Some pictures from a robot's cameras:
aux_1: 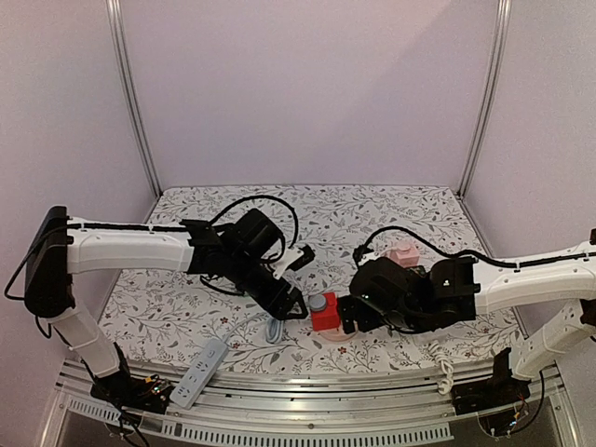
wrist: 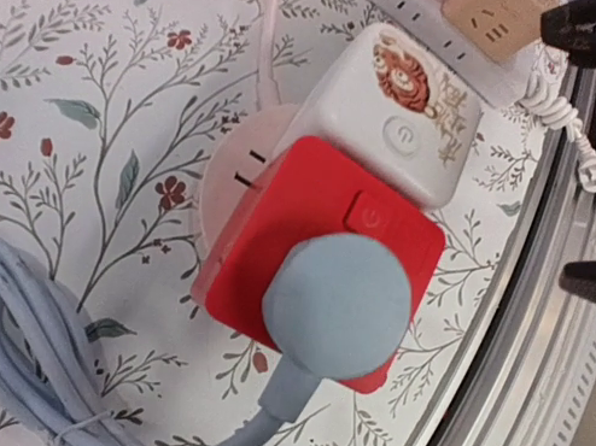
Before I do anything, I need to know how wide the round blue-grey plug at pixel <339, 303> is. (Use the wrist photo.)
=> about 3.5 centimeters
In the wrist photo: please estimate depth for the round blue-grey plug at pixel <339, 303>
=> about 9.6 centimeters
